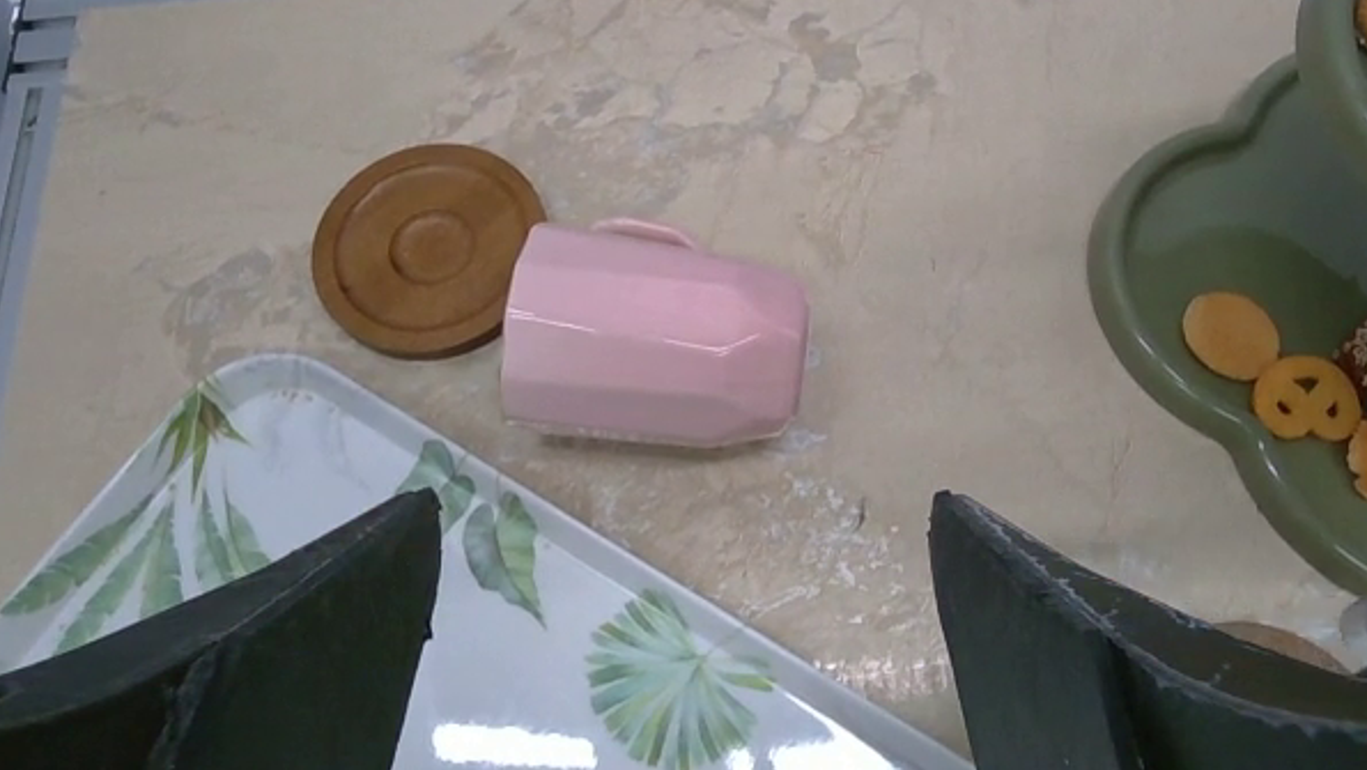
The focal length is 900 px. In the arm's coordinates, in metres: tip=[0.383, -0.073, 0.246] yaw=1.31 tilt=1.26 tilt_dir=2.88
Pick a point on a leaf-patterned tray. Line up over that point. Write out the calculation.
Leaf-patterned tray: pixel (612, 745)
Where the gripper would land: (714, 654)
Gap right in the image: about -0.039 m
Gap up in the image: about -0.033 m
Image right, in the arm's axes = (cos(yaw), sin(yaw)) = (cos(1.31), sin(1.31)) = (0.258, 0.966)
Image up, in the arm's axes = (-sin(yaw), cos(yaw)) = (-0.966, 0.258)
Move = gap right * image right + gap up * image up = -0.039 * (0.258, 0.966) + (-0.033) * (-0.966, 0.258) = (0.022, -0.046) m
New position = tip + move = (0.383, -0.073) + (0.022, -0.046) = (0.405, -0.119) m
Distance to move = sqrt(0.022^2 + (-0.046)^2) = 0.051 m
Lined up before moving (within 0.02 m)? 0.051 >= 0.02, so no
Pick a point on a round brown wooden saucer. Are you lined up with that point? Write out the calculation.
Round brown wooden saucer: pixel (419, 242)
Where the gripper would land: (714, 654)
Gap right in the image: about -0.138 m
Gap up in the image: about 0.185 m
Image right, in the arm's axes = (cos(yaw), sin(yaw)) = (cos(1.31), sin(1.31)) = (0.258, 0.966)
Image up, in the arm's axes = (-sin(yaw), cos(yaw)) = (-0.966, 0.258)
Move = gap right * image right + gap up * image up = -0.138 * (0.258, 0.966) + 0.185 * (-0.966, 0.258) = (-0.214, -0.086) m
New position = tip + move = (0.383, -0.073) + (-0.214, -0.086) = (0.169, -0.159) m
Distance to move = sqrt((-0.214)^2 + (-0.086)^2) = 0.231 m
Lined up (within 0.02 m)? 0.231 >= 0.02, so no
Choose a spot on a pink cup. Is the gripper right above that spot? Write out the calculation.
Pink cup: pixel (642, 334)
Where the gripper would land: (714, 654)
Gap right in the image: about -0.024 m
Gap up in the image: about 0.103 m
Image right, in the arm's axes = (cos(yaw), sin(yaw)) = (cos(1.31), sin(1.31)) = (0.258, 0.966)
Image up, in the arm's axes = (-sin(yaw), cos(yaw)) = (-0.966, 0.258)
Move = gap right * image right + gap up * image up = -0.024 * (0.258, 0.966) + 0.103 * (-0.966, 0.258) = (-0.106, 0.003) m
New position = tip + move = (0.383, -0.073) + (-0.106, 0.003) = (0.277, -0.070) m
Distance to move = sqrt((-0.106)^2 + 0.003^2) = 0.106 m
Lined up (within 0.02 m)? 0.106 >= 0.02, so no
